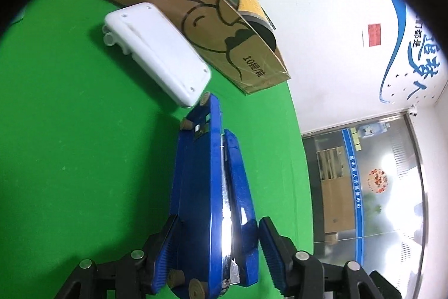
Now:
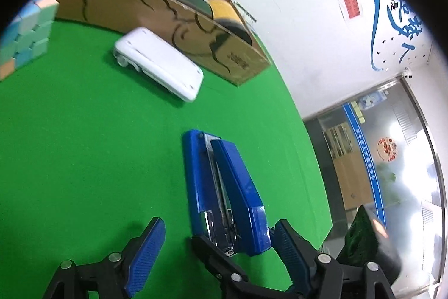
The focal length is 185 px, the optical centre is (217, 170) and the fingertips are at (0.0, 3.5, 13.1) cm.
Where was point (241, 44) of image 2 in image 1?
[263, 47]
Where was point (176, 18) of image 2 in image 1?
out of view
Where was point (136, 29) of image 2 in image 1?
[141, 3]
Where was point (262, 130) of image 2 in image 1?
[264, 143]
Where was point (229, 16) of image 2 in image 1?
[255, 12]
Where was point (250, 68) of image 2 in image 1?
[265, 77]
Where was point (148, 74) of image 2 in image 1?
[138, 61]
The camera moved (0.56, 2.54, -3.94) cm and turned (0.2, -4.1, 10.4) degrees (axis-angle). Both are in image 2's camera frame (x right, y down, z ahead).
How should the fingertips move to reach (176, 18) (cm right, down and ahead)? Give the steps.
Same point in image 1: out of view, so can't triangulate
Estimated depth ~ 14.6 cm
Right of the camera ~ -4.4 cm
Down from the camera ~ -16.6 cm
From the fingertips = (right, down, depth) - fingertips = (-4.4, -16.6, 14.6) - (0.0, 3.5, 13.1) = (-4.4, -20.1, 1.5) cm
Would closing now pinch that exact spot? no
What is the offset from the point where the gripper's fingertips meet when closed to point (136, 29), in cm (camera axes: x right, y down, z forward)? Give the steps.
Same point in image 1: (141, 3)
Lens distortion: too large to triangulate
Estimated depth ~ 14.3 cm
Right of the camera ~ -8.9 cm
Down from the camera ~ -15.5 cm
From the fingertips = (right, down, depth) - fingertips = (-8.9, -15.5, 14.3) - (0.0, 3.5, 13.1) = (-8.9, -19.0, 1.2) cm
Would closing now pinch that exact spot? no
